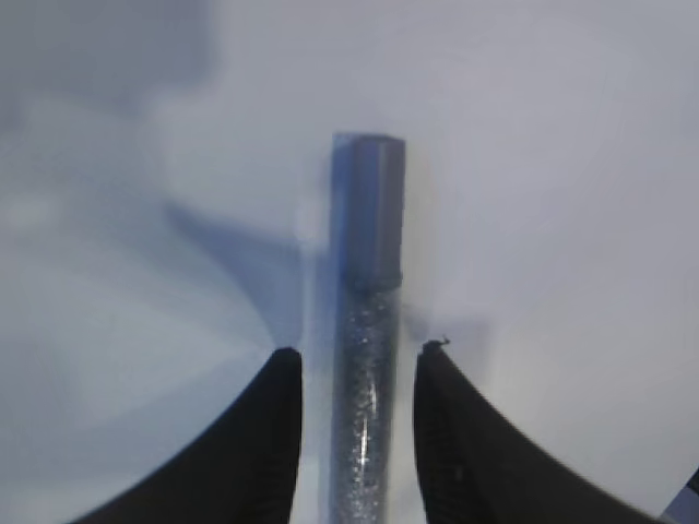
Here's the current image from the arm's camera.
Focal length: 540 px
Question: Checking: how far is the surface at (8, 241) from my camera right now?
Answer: around 11.6 cm

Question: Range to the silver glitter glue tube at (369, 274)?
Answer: around 11.7 cm

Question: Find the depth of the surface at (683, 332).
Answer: around 13.9 cm

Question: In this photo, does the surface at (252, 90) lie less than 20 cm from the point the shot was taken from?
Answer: yes

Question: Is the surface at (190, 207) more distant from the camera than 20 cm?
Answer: no

